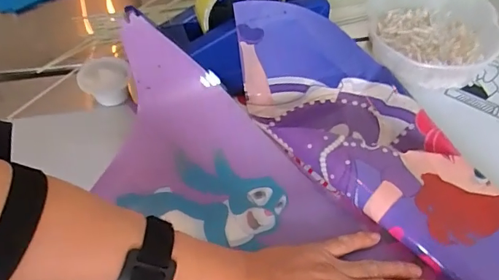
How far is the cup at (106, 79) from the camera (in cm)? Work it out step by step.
Opposite edges: (76, 80), (129, 80)
True size ≈ 5.8 cm
Size in pixels = 129 - 76 = 53 px
Focal length ≈ 450 px
Depth = focal length * true size / size in pixels = 450 * 5.8 / 53 = 49.2 cm
